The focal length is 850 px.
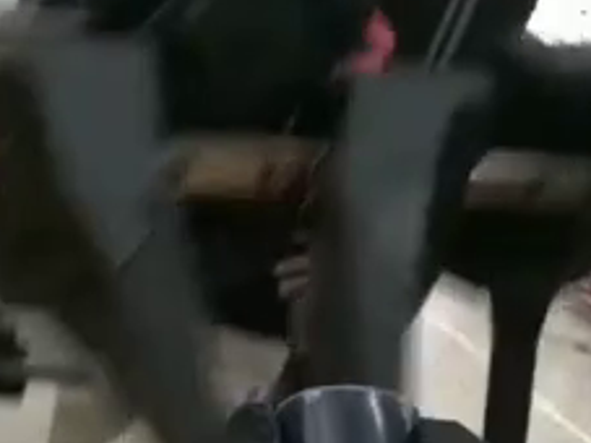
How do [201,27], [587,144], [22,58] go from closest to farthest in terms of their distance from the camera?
[22,58], [201,27], [587,144]

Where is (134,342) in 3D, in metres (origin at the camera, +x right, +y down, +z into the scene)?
(-0.023, 0.017, 0.116)

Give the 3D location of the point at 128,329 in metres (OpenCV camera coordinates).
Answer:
(-0.024, 0.015, 0.118)

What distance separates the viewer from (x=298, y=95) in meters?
0.172

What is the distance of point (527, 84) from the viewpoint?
179mm

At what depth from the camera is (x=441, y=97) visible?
0.510ft

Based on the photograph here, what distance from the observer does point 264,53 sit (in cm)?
16.9

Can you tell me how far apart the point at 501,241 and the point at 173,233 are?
97 mm

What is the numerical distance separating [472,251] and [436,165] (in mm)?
50

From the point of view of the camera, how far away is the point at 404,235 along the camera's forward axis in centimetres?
13.9

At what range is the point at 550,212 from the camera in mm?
195

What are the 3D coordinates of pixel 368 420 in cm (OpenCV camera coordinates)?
(0.8, 2.3, 9.4)

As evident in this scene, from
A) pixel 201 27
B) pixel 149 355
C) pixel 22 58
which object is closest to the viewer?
pixel 149 355

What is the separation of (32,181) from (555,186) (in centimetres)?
11.3

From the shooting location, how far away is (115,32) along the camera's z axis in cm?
16.4

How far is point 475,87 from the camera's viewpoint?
6.22 inches

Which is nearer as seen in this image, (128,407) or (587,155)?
(128,407)

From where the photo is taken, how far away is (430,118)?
15.4 centimetres

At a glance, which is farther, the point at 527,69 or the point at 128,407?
the point at 527,69

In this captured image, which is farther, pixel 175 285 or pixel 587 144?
pixel 587 144

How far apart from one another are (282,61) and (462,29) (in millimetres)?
301

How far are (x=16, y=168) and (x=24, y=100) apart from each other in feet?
0.043

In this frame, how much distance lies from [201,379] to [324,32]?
0.086 meters
